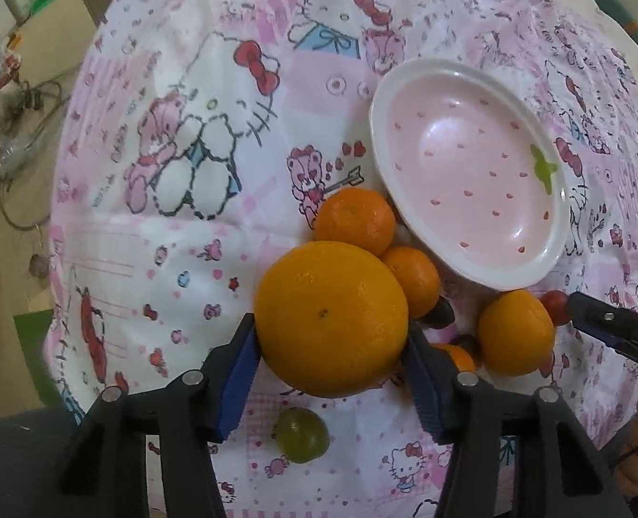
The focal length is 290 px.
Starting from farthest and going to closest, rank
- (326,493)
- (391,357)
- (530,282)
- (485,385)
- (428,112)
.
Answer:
(428,112) → (530,282) → (326,493) → (391,357) → (485,385)

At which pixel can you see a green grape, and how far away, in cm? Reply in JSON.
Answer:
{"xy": [302, 435], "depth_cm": 13.2}

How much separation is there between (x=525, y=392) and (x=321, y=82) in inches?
11.21

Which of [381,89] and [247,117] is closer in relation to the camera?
[247,117]

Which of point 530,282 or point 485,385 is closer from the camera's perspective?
point 485,385

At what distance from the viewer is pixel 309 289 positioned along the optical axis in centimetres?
9.9

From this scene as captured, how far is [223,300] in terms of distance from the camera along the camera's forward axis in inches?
5.84

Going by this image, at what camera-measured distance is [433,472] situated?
0.148 m

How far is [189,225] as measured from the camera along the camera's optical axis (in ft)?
0.482

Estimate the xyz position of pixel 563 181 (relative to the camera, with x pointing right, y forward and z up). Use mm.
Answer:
(226, 192, 70)

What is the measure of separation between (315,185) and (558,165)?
0.758ft

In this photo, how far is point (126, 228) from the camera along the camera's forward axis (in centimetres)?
14.4

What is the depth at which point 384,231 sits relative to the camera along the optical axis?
0.508 feet

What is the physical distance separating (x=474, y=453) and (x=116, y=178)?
0.716 feet

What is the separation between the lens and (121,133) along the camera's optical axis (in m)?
0.159

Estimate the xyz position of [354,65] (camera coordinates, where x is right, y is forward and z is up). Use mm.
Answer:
(26, 189, 149)

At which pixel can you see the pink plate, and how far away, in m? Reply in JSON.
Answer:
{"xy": [507, 277], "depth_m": 0.170}

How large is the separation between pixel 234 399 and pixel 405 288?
0.108m

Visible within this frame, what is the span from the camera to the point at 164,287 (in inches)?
5.49
